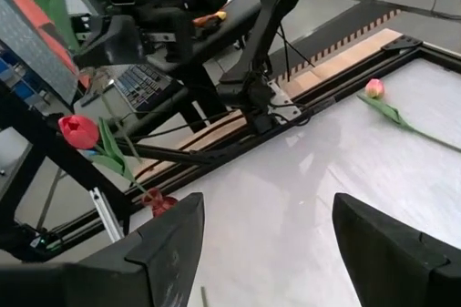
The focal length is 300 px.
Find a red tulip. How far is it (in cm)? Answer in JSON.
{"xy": [79, 130], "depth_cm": 31.3}
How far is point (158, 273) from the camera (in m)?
0.064
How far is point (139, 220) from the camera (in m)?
0.653
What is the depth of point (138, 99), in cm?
90.9
